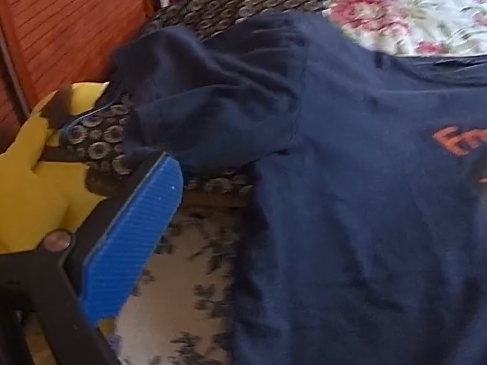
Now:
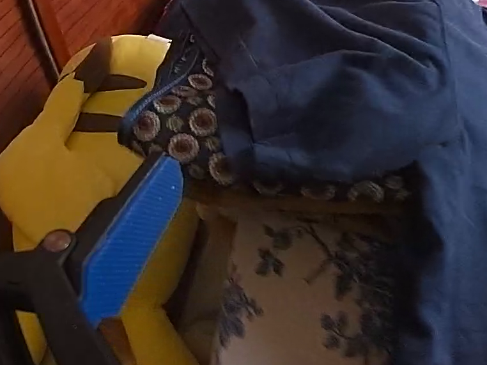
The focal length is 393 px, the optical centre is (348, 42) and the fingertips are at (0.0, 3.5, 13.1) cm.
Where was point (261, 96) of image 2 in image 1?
[149, 115]
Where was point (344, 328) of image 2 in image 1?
[211, 295]
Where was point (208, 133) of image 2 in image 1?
[117, 141]
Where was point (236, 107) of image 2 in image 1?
[134, 123]
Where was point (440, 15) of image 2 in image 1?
[304, 57]
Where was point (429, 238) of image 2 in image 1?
[259, 221]
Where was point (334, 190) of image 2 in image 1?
[195, 183]
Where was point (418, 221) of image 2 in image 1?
[251, 209]
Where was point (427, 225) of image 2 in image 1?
[257, 212]
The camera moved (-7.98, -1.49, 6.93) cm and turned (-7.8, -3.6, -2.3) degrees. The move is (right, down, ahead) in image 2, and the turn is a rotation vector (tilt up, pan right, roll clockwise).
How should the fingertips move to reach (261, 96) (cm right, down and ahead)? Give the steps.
Same point in image 1: (149, 115)
Lens distortion: too large to triangulate
Depth ≈ 18.8 cm
Right of the camera = (x − centre x) × depth / focal length = (261 − 348) × 18.8 / 393 = -4.2 cm
Down from the camera = (y − centre y) × depth / focal length = (96 − 42) × 18.8 / 393 = 2.6 cm
Offset = (right, down, depth) − fingertips = (-4.2, 2.6, 18.8) − (0.0, 3.5, 13.1) = (-4.2, -0.9, 5.7) cm
Would closing now pinch that exact spot? no
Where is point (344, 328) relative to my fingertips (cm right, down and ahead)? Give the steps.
Same point in image 1: (211, 295)
Lens distortion: noticeable, but triangulation still works here
Without the rotation = (211, 295) rotated by (7.8, 3.6, 2.3) degrees = (239, 217)
Shift in y = 217 − 328 = -111 px
Pixels from centre = 217 − 42 = 175 px
Depth = (focal length × move down − pixels from centre × move ahead) / shift = (393 × (-1.49) − 175 × 6.93) / (-111) = (-585.57 − 1212.75) / (-111) = -1798.32 / (-111) = 16.2 cm
Right of the camera ≈ -0.2 cm
Down from the camera ≈ 14.6 cm
Offset = (right, down, depth) − fingertips = (-0.2, 14.6, 16.2) − (0.0, 3.5, 13.1) = (-0.2, 11.1, 3.1) cm
Would closing now pinch that exact spot? no
